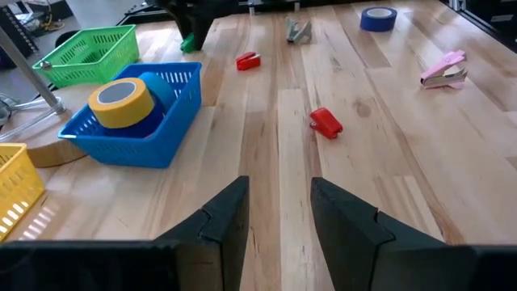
**Question:** What would it take, sideways and vertically, for the arm to point at the yellow tape roll (inches)?
**Answer:** Left by 6.2in / up by 0.3in

**Question:** Do you need to move left to be aligned with the blue basket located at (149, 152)? Reply YES or NO.
**Answer:** YES

**Question:** Find the left/right offset of the yellow bin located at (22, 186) relative to the tips of the gripper. In inches, please.
**Answer:** Left by 10.0in

**Question:** The blue basket: still ahead of the fingertips after they advance 15in in the direction they face? Reply YES or NO.
**Answer:** NO

